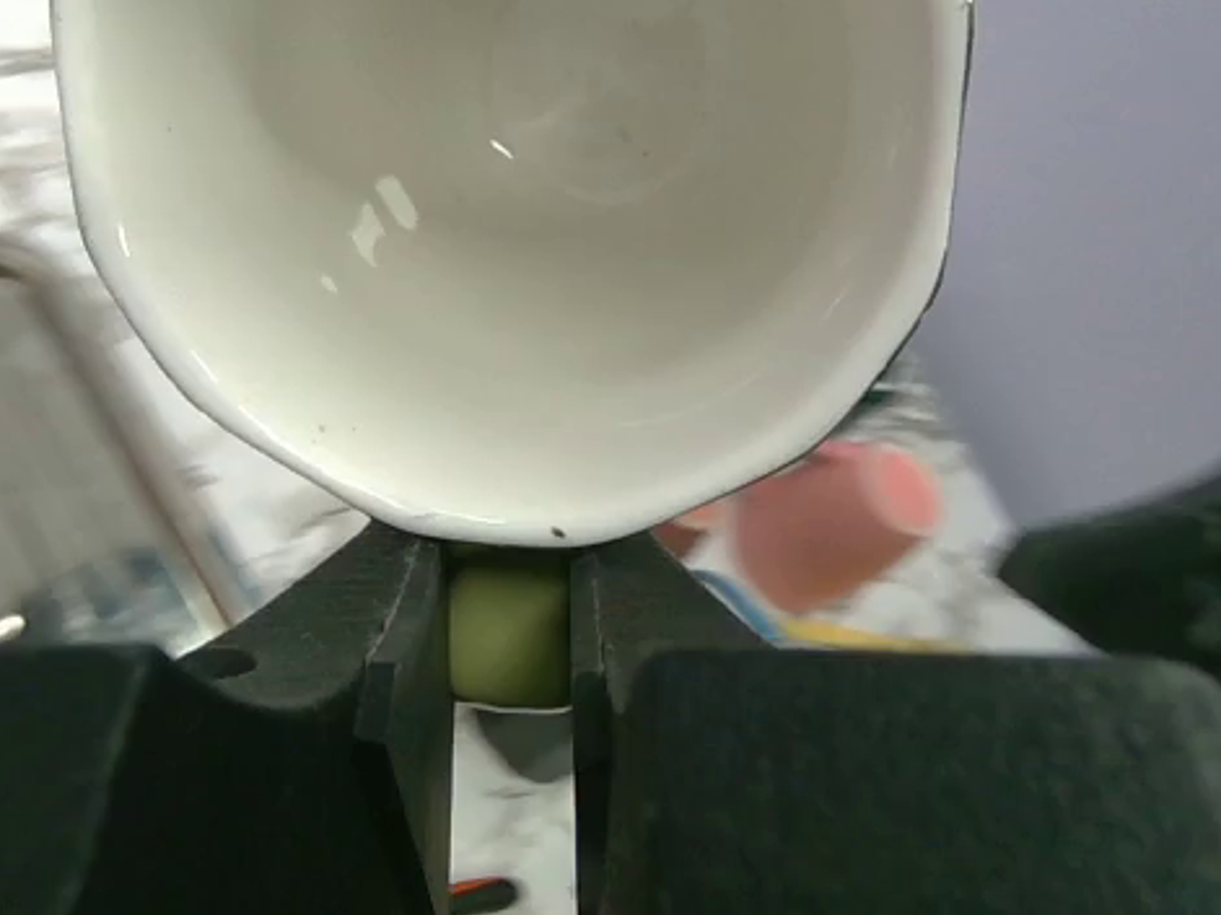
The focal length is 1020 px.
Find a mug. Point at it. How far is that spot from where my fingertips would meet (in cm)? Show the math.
Where the fingertips would meet: pixel (522, 470), depth ≈ 14.9 cm
Mug: pixel (511, 50), depth ≈ 13.3 cm
Forward = object depth − fingertip depth = 13.3 − 14.9 = -1.6 cm
Right of the fingertips ≈ -0.1 cm
Down from the fingertips ≈ -5.7 cm
Distance = √(forward² + right² + down²) = √((-1.6)² + (-0.1)² + (-5.7)²) = 5.9 cm
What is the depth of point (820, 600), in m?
0.60
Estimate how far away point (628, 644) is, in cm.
7.9
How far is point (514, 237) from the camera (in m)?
0.13
